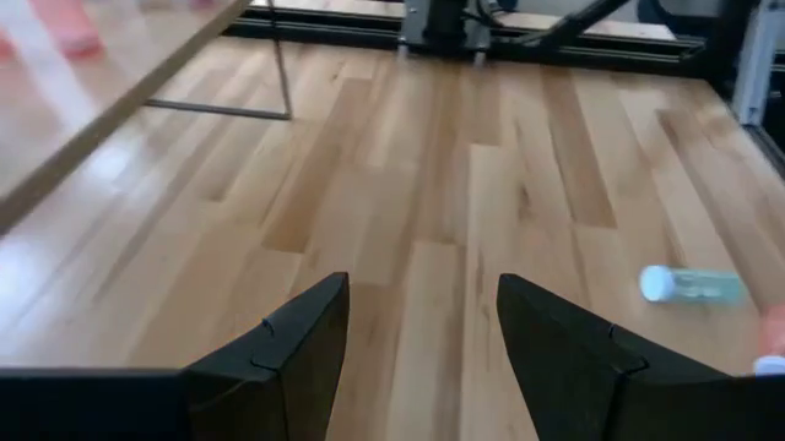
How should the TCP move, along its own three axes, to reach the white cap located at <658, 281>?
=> right 18.5 centimetres, down 8.5 centimetres and forward 16.6 centimetres
